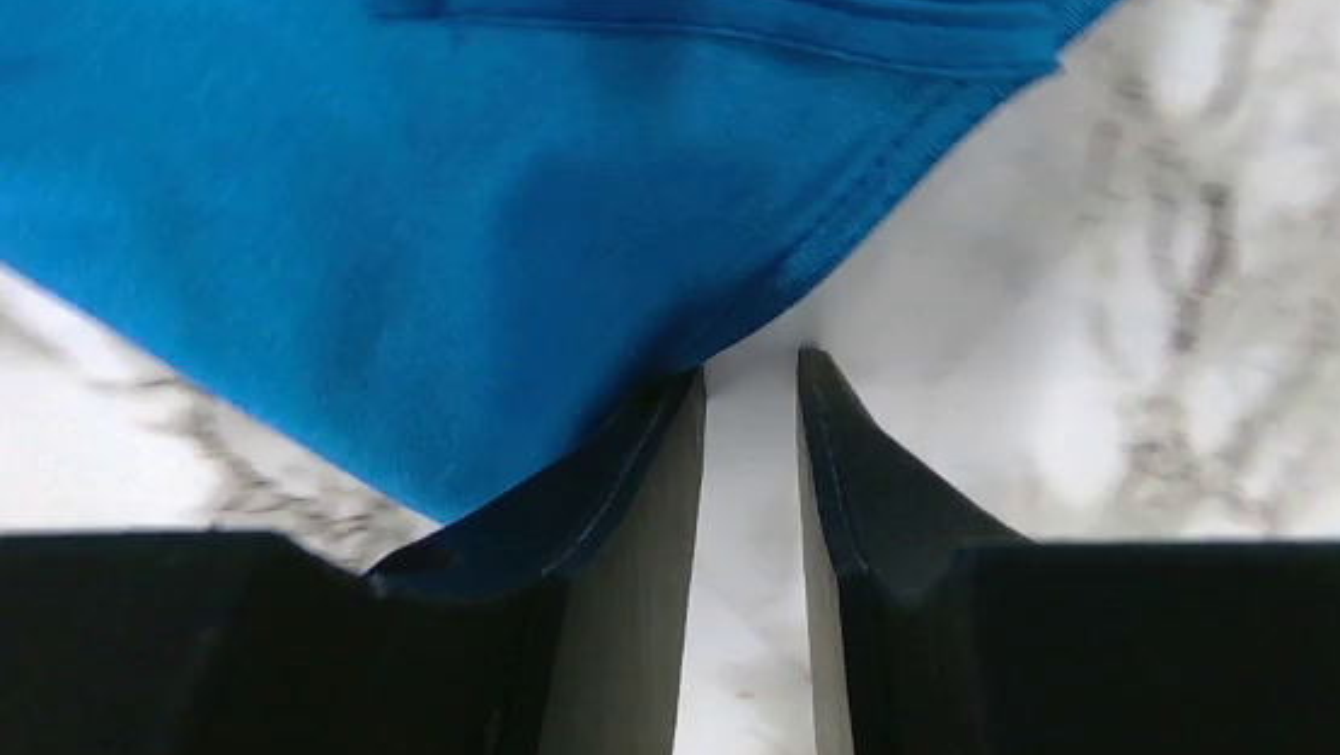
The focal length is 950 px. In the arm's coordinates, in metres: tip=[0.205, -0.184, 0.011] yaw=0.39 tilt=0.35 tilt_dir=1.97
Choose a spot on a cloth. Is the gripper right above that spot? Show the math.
Cloth: pixel (487, 22)
Where the gripper would land: (740, 362)
Offset right in the image: about -0.030 m
Offset up in the image: about 0.057 m
Image right, in the arm's axes = (cos(yaw), sin(yaw)) = (cos(0.39), sin(0.39)) = (0.925, 0.380)
Image up, in the arm's axes = (-sin(yaw), cos(yaw)) = (-0.380, 0.925)
Move = offset right * image right + offset up * image up = -0.030 * (0.925, 0.380) + 0.057 * (-0.380, 0.925) = (-0.049, 0.041) m
Target = tip + move = (0.205, -0.184) + (-0.049, 0.041) = (0.156, -0.143) m
Distance to move = sqrt((-0.049)^2 + 0.041^2) = 0.064 m
Lined up (within 0.02 m)? 0.064 >= 0.02, so no
